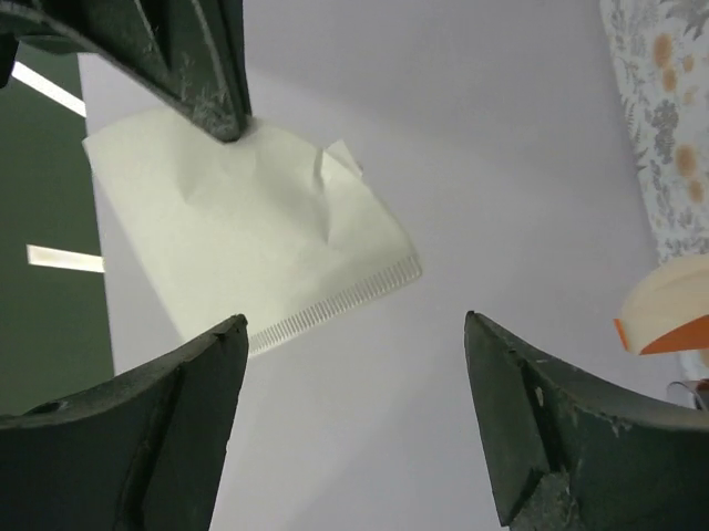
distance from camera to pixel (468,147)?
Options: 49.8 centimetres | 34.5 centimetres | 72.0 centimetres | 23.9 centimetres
72.0 centimetres
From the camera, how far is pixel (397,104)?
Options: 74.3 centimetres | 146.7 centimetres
74.3 centimetres
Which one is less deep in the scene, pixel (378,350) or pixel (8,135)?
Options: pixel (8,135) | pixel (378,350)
pixel (378,350)
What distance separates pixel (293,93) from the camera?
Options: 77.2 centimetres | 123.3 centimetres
77.2 centimetres
